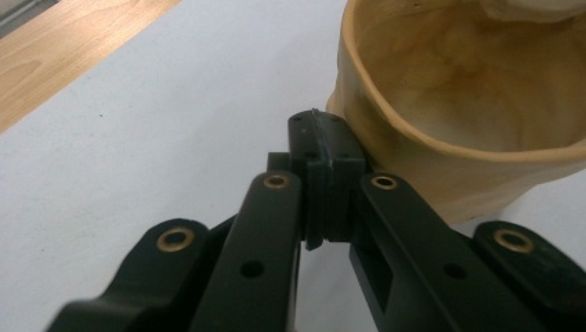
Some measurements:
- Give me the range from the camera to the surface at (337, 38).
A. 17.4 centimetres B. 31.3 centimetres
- A. 17.4 centimetres
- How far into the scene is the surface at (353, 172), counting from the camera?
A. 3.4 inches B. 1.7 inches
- A. 3.4 inches
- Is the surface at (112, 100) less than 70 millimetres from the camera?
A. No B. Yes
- A. No
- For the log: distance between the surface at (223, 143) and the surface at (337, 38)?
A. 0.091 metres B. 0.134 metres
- A. 0.091 metres
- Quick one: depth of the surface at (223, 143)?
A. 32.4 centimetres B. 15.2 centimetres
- B. 15.2 centimetres
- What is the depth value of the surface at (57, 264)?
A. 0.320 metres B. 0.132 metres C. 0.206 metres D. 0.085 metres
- B. 0.132 metres
